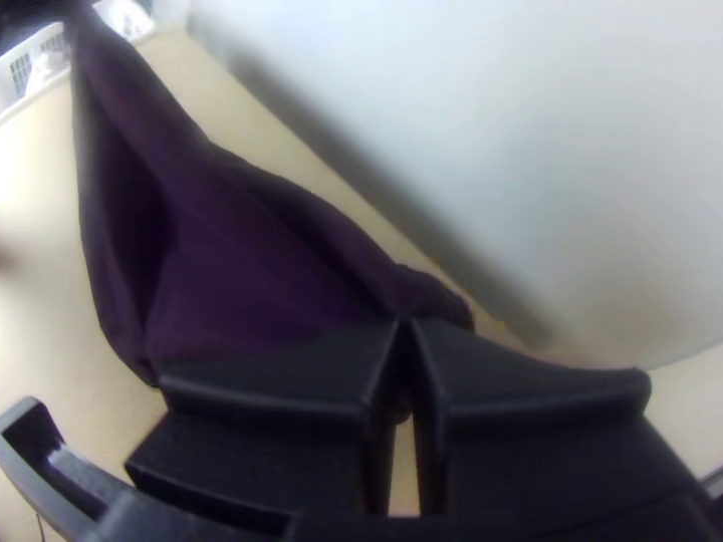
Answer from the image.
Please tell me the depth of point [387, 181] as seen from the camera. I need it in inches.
Approximately 31.6 in.
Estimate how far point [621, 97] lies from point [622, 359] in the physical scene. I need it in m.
Approximately 0.639 m.
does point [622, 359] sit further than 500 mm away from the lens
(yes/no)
Yes.
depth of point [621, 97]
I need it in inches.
Approximately 13.8 in.
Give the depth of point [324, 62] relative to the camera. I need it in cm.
Approximately 68.9 cm.
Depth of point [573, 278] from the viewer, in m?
Approximately 0.627 m.
